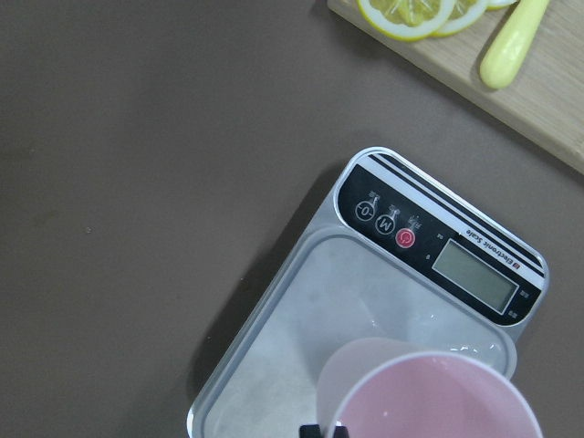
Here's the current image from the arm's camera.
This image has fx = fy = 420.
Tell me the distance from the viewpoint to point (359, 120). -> I'd say 26.7 cm.
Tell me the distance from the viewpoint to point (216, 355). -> I'd say 26.3 cm.
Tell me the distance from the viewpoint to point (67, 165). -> I'd say 25.0 cm.
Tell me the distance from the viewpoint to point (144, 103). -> I'd say 25.3 cm.
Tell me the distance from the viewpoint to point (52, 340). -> I'd say 25.3 cm.
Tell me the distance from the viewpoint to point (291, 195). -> I'd say 26.4 cm.
